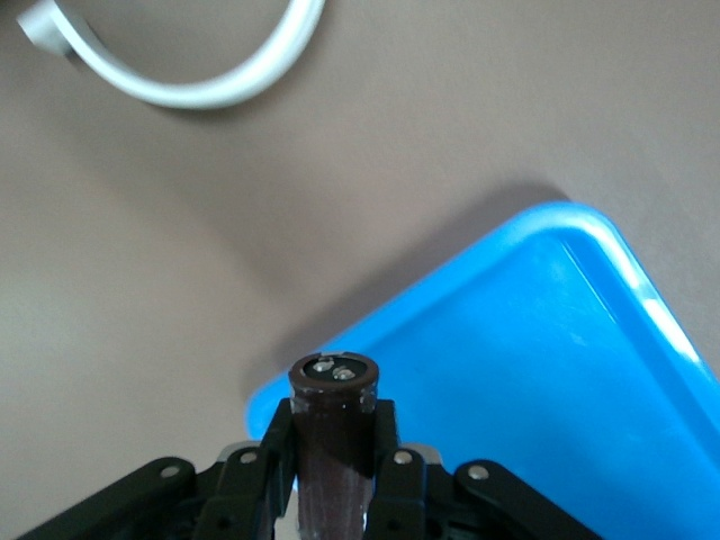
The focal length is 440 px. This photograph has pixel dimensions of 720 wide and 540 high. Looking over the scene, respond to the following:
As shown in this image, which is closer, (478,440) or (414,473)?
(414,473)

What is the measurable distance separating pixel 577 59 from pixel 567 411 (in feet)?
0.709

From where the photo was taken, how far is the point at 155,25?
0.820 feet

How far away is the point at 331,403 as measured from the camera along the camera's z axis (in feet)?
0.426

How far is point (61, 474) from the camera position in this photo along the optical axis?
1.219 feet

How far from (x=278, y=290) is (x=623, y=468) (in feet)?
0.875

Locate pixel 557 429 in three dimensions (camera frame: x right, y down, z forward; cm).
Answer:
(13.2, 10.5, 29.5)

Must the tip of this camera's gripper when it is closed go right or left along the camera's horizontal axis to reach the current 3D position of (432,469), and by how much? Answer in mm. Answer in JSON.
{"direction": "right", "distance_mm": 29}

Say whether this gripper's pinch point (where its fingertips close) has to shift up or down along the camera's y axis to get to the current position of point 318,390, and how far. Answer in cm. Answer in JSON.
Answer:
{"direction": "up", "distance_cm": 2.8}

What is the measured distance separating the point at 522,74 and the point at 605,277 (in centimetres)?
12.1

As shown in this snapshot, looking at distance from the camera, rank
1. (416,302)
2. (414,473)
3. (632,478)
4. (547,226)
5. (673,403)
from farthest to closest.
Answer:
1. (632,478)
2. (673,403)
3. (416,302)
4. (547,226)
5. (414,473)

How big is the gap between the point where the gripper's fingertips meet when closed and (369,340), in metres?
0.099

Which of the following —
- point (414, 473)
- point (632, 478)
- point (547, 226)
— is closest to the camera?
point (414, 473)

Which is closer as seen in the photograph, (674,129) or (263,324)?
(674,129)

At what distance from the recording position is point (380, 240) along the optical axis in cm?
27.3

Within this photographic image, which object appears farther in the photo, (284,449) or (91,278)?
(91,278)

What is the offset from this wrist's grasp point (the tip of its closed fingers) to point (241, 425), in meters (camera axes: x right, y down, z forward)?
(-0.083, 0.053, 0.168)

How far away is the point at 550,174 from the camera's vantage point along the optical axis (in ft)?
0.815

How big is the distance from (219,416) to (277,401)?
0.078m

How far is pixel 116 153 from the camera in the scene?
10.89 inches

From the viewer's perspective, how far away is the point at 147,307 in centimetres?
31.0

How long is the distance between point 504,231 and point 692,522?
0.259m

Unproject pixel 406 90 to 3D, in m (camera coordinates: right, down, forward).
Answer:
(0.024, -0.103, 0.244)

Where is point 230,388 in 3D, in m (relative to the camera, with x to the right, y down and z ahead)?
(-0.099, 0.085, 0.323)

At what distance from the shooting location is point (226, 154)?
268 mm

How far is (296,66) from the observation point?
247 mm
